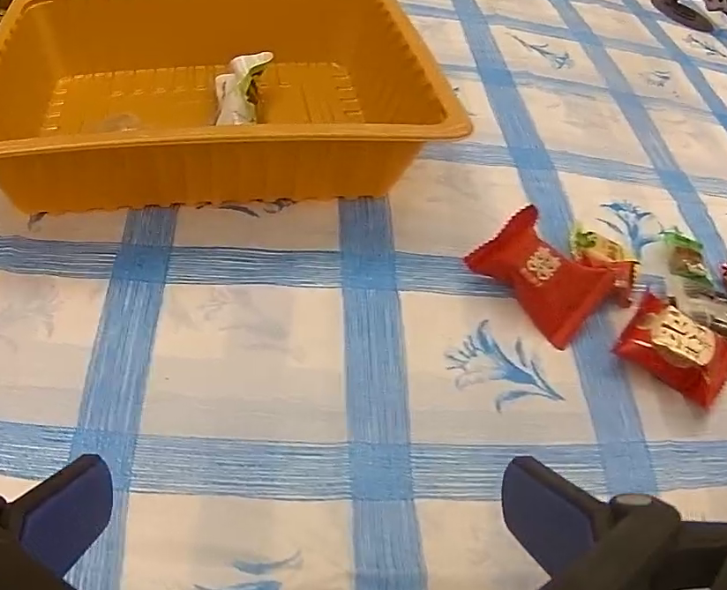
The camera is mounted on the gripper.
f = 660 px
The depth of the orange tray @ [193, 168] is 13 inches.
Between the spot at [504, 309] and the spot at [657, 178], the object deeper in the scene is the spot at [657, 178].
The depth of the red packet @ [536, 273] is 13 inches.
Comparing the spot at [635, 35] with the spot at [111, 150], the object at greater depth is the spot at [635, 35].
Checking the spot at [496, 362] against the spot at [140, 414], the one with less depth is the spot at [140, 414].
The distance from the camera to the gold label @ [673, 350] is 12 inches.
